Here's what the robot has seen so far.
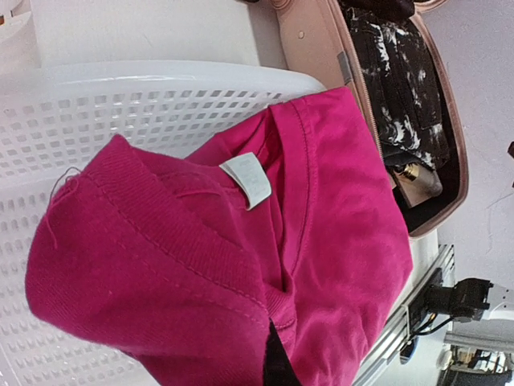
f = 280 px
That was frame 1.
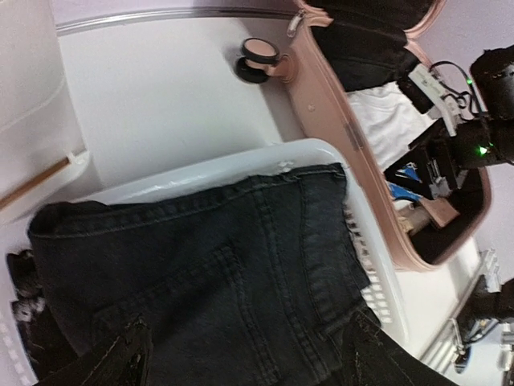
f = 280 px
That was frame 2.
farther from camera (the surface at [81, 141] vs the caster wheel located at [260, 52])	The caster wheel located at [260, 52].
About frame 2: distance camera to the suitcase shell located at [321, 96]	31.6 cm.
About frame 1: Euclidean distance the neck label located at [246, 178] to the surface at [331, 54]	18.3 cm.
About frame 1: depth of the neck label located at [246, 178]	14.4 cm.
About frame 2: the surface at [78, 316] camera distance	13.0 cm.
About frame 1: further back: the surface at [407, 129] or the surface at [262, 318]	The surface at [407, 129].
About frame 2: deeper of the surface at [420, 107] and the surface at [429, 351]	The surface at [429, 351].
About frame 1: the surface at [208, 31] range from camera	27.6 cm.
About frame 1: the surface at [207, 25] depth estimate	27.5 cm.
